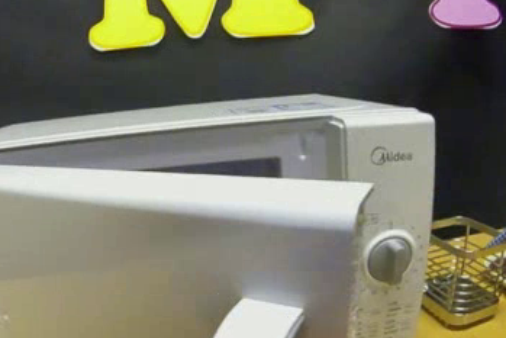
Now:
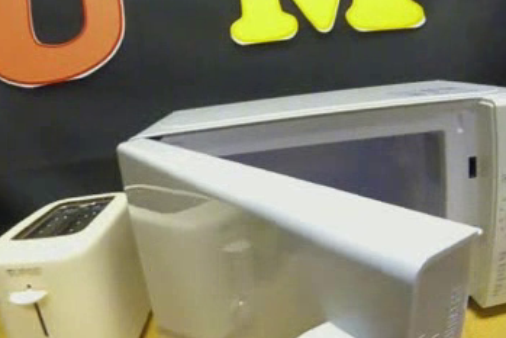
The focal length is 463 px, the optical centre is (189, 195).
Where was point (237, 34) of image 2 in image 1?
[95, 38]
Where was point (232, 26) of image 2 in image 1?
[92, 30]
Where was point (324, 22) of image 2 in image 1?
[195, 27]
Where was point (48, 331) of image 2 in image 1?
out of view
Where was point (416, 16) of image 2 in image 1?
[304, 22]
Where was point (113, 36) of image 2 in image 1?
out of view
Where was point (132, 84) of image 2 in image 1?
out of view
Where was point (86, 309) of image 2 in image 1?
out of view
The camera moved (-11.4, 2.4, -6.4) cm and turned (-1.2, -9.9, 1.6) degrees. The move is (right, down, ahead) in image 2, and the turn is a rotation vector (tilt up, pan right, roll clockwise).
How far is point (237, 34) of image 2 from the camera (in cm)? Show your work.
Same point in image 1: (95, 38)
Lens distortion: too large to triangulate
Depth by eye ≈ 72.8 cm
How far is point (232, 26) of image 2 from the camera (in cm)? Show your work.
Same point in image 1: (92, 30)
Lens distortion: too large to triangulate
Depth by eye ≈ 72.5 cm
